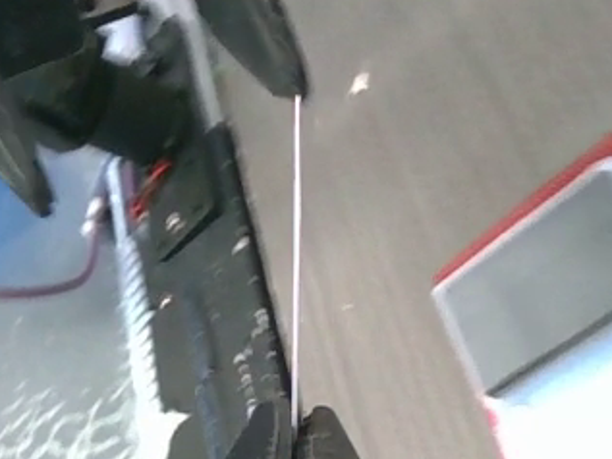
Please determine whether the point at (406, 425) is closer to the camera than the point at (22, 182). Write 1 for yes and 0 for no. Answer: 0
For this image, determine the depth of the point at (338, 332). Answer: It's 0.425 m away.
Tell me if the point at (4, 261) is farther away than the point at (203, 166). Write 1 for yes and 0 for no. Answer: 1
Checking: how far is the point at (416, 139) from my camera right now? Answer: The point at (416, 139) sits about 0.429 m away.
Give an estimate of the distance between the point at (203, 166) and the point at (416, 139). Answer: Straight line: 0.183 m.
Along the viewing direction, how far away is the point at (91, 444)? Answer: Close to 0.566 m.
